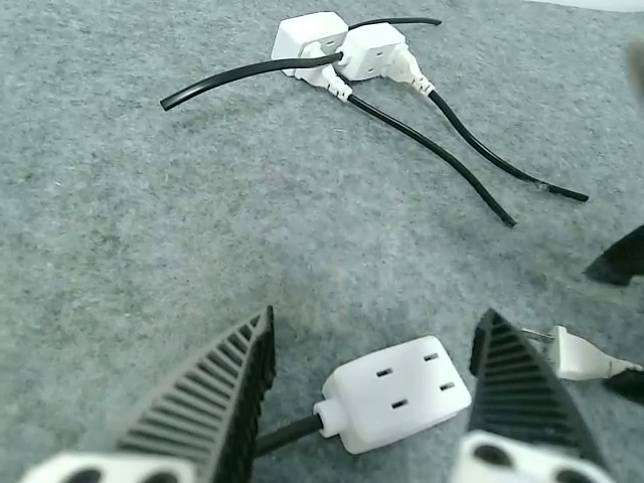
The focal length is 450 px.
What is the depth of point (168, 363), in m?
0.169
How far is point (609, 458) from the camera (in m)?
0.191
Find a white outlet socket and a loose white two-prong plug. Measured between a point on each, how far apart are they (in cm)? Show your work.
White outlet socket: at (397, 395), depth ≈ 16.4 cm
Loose white two-prong plug: at (579, 354), depth ≈ 21.0 cm
Gap in the image plane ≈ 9.1 cm
Depth gap = 21.0 - 16.4 = 4.6 cm
Distance = √(gap in the image plane² + depth gap²) = √(9.1² + 4.6²) = 10.2 cm
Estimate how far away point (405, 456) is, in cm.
17.1
